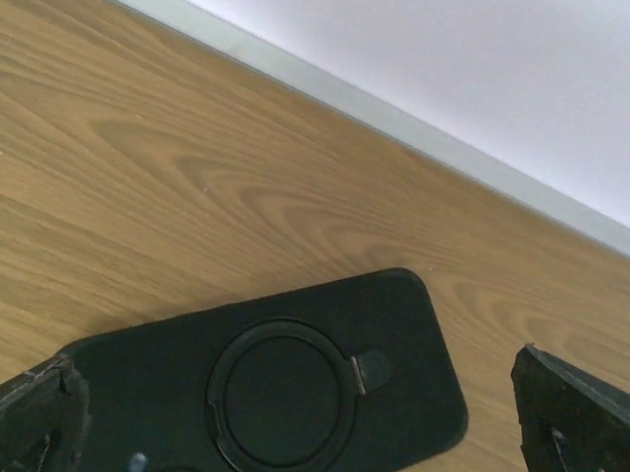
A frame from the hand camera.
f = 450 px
Q: Find the depth of point [200, 154]. Report lengths in centimetres.
A: ~19.4 cm
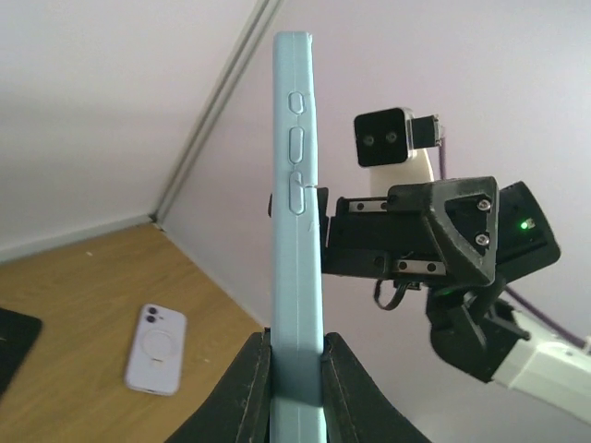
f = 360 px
Q: Find the depth of point [313, 180]. Report lengths in centimetres.
A: ~9.4 cm
